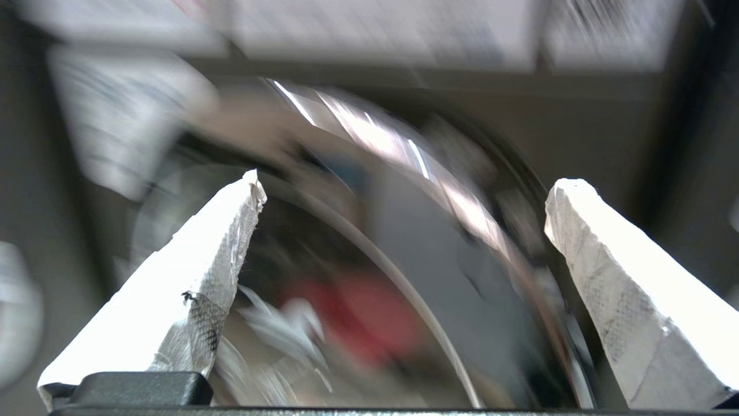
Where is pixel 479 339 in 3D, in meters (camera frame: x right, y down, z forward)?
(0.156, 0.177, 0.526)

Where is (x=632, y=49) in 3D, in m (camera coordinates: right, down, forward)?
(0.241, -0.150, 0.337)

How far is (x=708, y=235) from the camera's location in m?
0.400

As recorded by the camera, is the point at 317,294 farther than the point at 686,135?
Yes

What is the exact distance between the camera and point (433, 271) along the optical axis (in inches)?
18.65

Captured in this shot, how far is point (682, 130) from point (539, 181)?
6.13 inches

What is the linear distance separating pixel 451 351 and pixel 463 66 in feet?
1.252

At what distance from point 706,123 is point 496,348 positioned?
359 mm

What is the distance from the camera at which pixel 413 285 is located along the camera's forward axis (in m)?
0.486

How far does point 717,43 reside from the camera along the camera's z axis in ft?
1.145

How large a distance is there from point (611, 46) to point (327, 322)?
17.81 inches

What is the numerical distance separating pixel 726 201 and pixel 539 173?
0.190 m

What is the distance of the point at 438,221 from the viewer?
43.7 centimetres

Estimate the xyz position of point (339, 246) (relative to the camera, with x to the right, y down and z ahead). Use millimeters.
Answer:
(-36, 40, 465)

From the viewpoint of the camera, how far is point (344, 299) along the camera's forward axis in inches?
19.84

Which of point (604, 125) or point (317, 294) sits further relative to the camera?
point (317, 294)

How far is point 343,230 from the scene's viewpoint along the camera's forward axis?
453 millimetres

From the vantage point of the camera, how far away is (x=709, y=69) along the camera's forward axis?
0.358 metres

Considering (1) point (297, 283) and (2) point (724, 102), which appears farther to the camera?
(1) point (297, 283)

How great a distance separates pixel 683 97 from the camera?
15.00 inches

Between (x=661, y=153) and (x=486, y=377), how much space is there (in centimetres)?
37.4
